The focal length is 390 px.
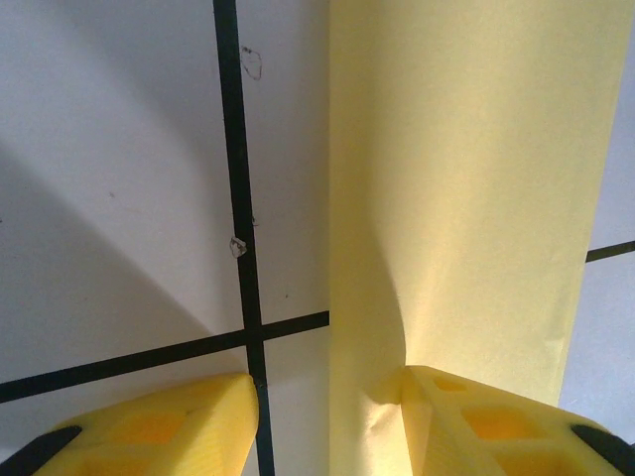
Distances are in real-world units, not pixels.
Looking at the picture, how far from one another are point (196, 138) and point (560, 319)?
0.12m

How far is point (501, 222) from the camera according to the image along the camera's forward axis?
10.3cm

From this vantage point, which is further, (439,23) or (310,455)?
(310,455)

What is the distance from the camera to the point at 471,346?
112 mm

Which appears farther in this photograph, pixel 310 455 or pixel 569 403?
pixel 569 403

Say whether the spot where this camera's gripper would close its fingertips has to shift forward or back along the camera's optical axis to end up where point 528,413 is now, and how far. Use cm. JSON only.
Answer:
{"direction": "back", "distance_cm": 2.6}

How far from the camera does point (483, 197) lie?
0.10m

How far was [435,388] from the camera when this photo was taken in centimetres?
7.7

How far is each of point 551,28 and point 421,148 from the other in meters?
0.05

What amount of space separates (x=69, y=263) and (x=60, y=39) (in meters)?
0.04

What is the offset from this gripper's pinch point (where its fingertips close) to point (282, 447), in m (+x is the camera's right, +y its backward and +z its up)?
(-0.010, -0.005, -0.018)

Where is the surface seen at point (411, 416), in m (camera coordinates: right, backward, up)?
(0.021, -0.086, -0.039)

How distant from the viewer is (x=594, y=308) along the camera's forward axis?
0.14 meters

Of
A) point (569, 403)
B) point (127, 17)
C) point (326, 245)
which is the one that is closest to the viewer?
point (127, 17)

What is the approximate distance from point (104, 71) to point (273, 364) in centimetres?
6.8

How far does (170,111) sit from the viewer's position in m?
0.07

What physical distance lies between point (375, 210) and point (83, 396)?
0.07m

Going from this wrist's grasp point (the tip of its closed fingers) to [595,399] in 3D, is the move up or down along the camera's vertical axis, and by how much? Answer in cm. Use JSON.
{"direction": "down", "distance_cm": 2.8}

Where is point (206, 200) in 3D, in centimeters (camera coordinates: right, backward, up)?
(-2.1, -7.6, 0.8)

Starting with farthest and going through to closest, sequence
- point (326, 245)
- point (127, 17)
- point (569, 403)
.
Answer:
point (569, 403), point (326, 245), point (127, 17)

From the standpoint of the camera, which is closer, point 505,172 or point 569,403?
point 505,172

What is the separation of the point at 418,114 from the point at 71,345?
83 mm

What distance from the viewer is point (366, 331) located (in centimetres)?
9.3

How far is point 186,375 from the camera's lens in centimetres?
8.4

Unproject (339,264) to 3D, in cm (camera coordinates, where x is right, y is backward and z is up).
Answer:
(0.5, -8.7, -0.5)

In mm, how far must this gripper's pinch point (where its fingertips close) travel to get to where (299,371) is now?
6

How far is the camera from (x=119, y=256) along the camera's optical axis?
7.2 centimetres
